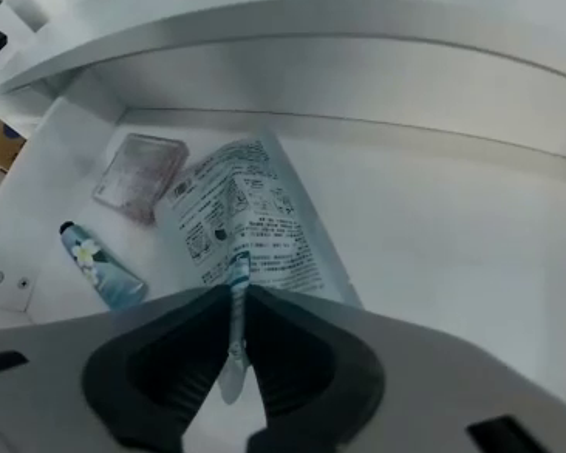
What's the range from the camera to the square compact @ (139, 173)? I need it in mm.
189
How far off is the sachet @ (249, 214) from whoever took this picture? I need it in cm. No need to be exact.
13
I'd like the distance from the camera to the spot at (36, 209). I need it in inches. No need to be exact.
6
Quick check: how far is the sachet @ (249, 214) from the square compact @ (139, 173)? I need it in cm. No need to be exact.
13
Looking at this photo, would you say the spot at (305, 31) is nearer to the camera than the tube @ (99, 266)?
yes
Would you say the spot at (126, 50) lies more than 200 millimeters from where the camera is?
no
